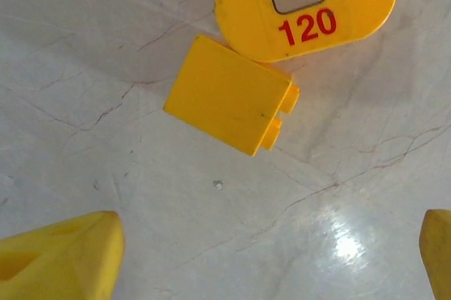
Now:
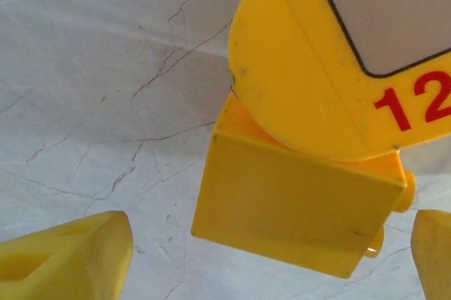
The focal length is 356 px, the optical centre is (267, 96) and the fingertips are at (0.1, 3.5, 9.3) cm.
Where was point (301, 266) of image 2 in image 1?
[224, 142]
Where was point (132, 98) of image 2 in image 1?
[139, 49]
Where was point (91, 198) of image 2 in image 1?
[77, 128]
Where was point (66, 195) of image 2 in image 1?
[58, 123]
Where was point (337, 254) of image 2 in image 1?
[248, 131]
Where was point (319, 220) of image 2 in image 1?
[241, 103]
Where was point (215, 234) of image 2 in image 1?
[177, 109]
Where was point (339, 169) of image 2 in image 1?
[257, 65]
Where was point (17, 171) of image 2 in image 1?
[29, 96]
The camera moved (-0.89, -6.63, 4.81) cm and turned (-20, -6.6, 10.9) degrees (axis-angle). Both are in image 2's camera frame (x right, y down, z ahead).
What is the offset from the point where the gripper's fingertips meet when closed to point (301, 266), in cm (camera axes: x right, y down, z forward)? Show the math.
Match in image 1: (224, 142)
Lens distortion: small
Corrected for the turn = (224, 142) rotated by (20, 6.6, -10.9) degrees = (263, 20)
Shift in y = 20 - 266 = -246 px
Pixels from centre = 20 - 96 = -76 px
Depth = (focal length * move down - pixels from centre * move ahead) / shift = (356 * (-6.63) - (-76) * 4.81) / (-246) = (-2360.28 - (-365.56)) / (-246) = -1994.72 / (-246) = 8.1 cm
Right of the camera = (x - centre x) * depth / focal length = (301 - 267) * 8.1 / 356 = 0.8 cm
Down from the camera = (y - centre y) * depth / focal length = (266 - 96) * 8.1 / 356 = 3.9 cm
Offset = (right, down, depth) - fingertips = (0.8, 3.9, 8.1) - (0.1, 3.5, 9.3) = (0.7, 0.4, -1.2) cm
Between the fingers? yes
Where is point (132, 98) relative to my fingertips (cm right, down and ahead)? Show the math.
Match in image 1: (139, 49)
Lens distortion: small
Corrected for the turn = (139, 49) rotated by (20, 6.6, -10.9) degrees = (154, -60)
Shift in y = -60 - 98 = -158 px
Pixels from centre = -60 - 96 = -156 px
Depth = (focal length * move down - pixels from centre * move ahead) / shift = (356 * (-6.63) - (-156) * 4.81) / (-158) = (-2360.28 - (-750.36)) / (-158) = -1609.92 / (-158) = 10.2 cm
Right of the camera = (x - centre x) * depth / focal length = (132 - 267) * 10.2 / 356 = -3.9 cm
Down from the camera = (y - centre y) * depth / focal length = (98 - 96) * 10.2 / 356 = 0.1 cm
Offset = (right, down, depth) - fingertips = (-3.9, 0.1, 10.2) - (0.1, 3.5, 9.3) = (-4.0, -3.4, 0.9) cm
Between the fingers? no
